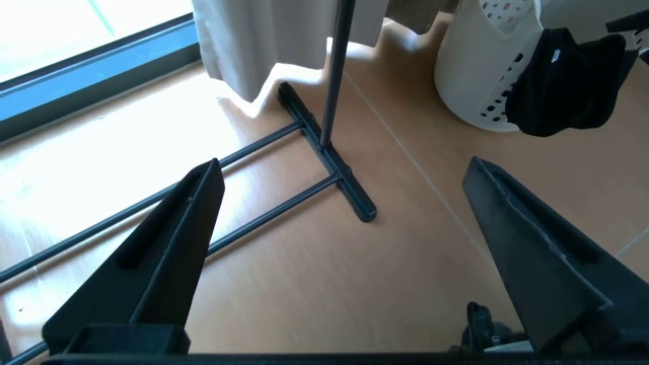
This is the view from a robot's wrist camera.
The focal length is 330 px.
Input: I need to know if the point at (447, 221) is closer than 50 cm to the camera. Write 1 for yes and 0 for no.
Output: 0
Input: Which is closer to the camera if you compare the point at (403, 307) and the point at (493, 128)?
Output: the point at (403, 307)
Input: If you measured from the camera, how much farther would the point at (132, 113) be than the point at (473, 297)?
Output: 11.4 cm
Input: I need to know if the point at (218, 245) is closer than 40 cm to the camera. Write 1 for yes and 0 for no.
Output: 0
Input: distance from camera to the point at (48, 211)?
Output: 71.3 cm
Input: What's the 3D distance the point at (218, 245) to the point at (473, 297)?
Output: 54.9 cm
